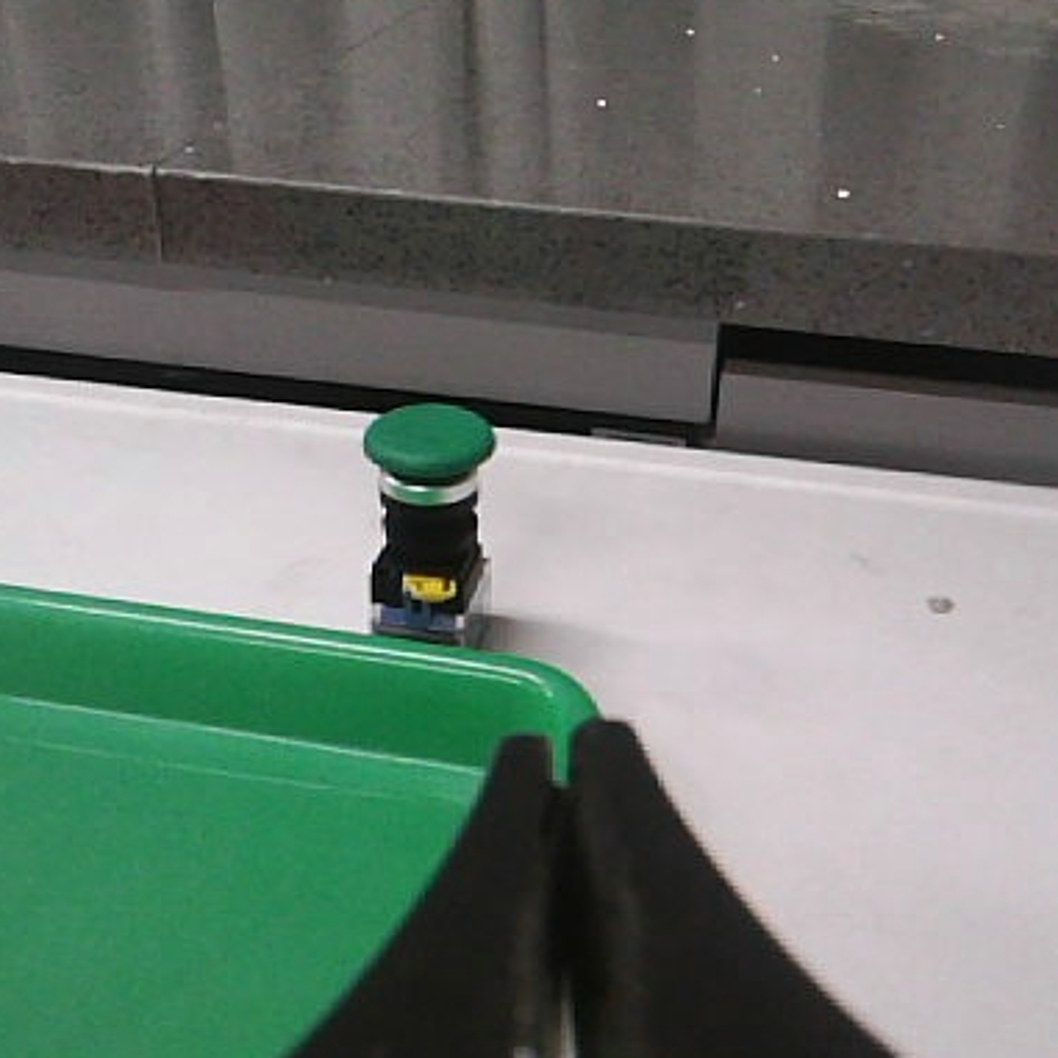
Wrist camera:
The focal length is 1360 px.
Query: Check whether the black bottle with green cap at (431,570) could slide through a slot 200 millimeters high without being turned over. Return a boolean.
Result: true
